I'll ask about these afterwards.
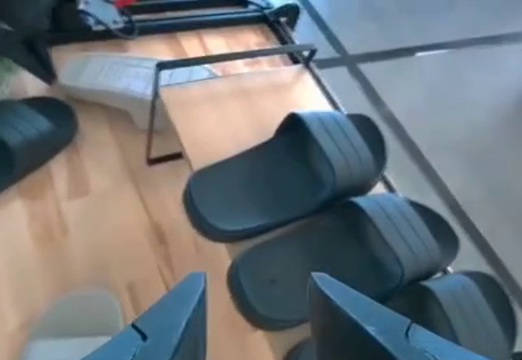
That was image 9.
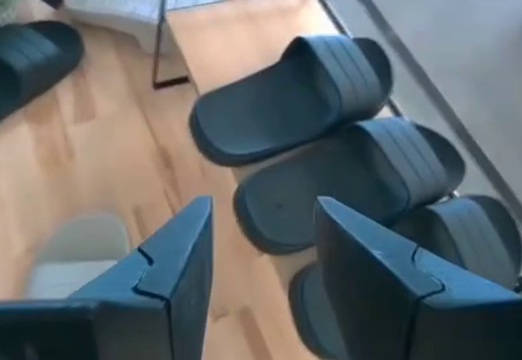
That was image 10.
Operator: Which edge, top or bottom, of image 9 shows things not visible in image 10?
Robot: Top.
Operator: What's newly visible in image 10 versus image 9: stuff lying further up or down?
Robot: Down.
